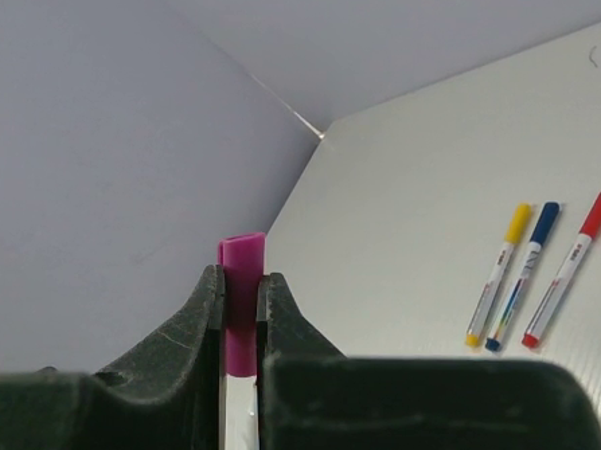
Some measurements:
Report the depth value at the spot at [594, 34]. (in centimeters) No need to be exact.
57
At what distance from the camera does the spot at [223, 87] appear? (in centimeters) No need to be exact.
92
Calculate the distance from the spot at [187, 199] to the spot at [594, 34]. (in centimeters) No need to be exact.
60
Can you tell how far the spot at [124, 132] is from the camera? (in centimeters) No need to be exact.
81
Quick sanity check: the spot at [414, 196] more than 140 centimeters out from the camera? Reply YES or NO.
NO
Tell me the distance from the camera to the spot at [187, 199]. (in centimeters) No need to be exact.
86
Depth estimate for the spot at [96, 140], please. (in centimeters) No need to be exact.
79
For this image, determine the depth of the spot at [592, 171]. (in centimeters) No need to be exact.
47
